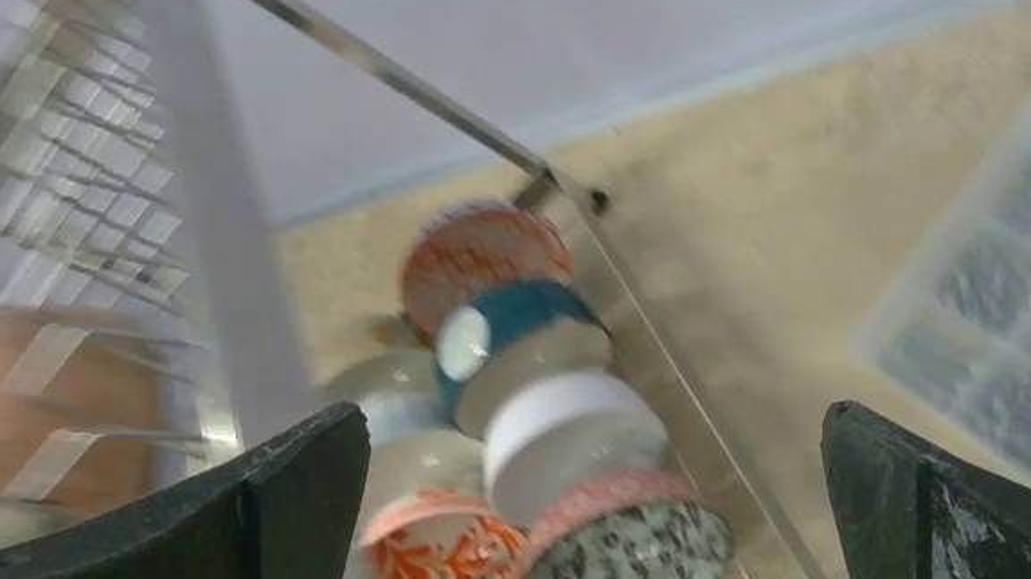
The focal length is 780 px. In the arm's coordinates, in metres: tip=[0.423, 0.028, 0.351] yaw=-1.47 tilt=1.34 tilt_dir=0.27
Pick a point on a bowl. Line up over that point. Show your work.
Bowl: at (574, 427)
Where the gripper would land: (982, 567)
Gap right in the image ≈ -0.165 m
Gap up in the image ≈ 0.073 m
Image right, in the arm's axes = (cos(yaw), sin(yaw)) = (cos(-1.47), sin(-1.47)) = (0.101, -0.995)
Image up, in the arm's axes = (-sin(yaw), cos(yaw)) = (0.995, 0.101)
Move = gap right × image right + gap up × image up = -0.165 × (0.101, -0.995) + 0.073 × (0.995, 0.101) = (0.056, 0.172) m
Target = tip + move = (0.423, 0.028) + (0.056, 0.172) = (0.479, 0.200) m
Length of the move = √(0.056² + 0.172²) = 0.181 m
Lined up to begin with (within 0.02 m)? 0.181 ≥ 0.02, so no
